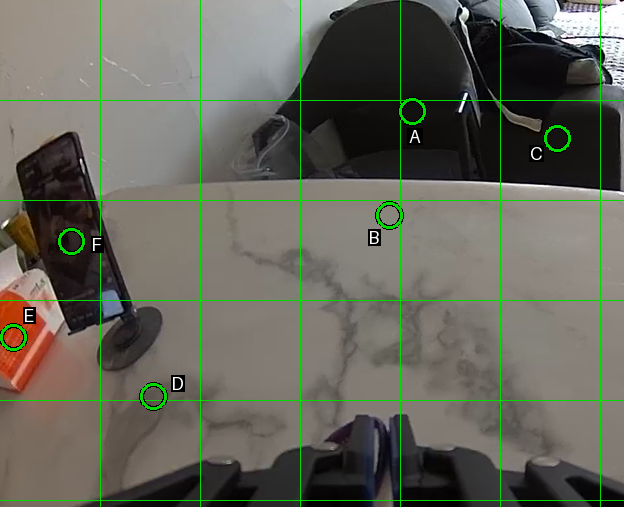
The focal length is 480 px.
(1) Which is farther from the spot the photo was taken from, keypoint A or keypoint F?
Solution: Keypoint A.
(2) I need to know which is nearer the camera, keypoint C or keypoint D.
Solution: Keypoint D.
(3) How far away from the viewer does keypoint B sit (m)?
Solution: 0.444 metres.
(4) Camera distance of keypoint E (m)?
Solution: 0.463 metres.
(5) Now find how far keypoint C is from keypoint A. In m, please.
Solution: 0.344 metres.
